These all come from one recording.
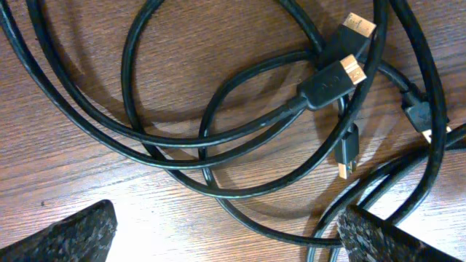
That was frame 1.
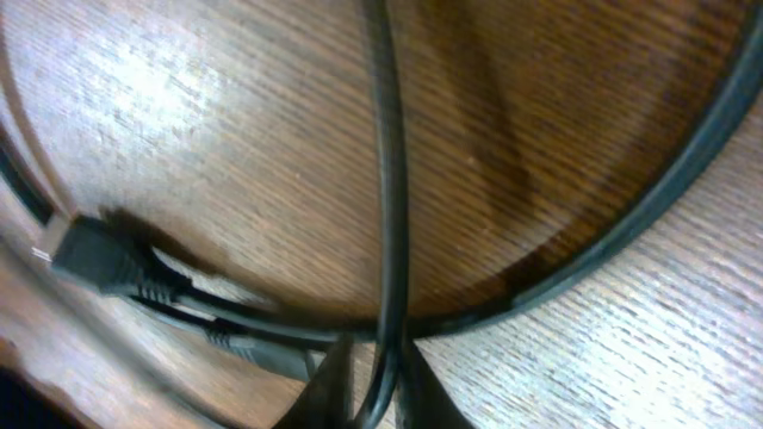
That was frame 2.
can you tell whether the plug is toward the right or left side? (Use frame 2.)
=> Left.
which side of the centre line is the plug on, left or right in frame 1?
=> Right.
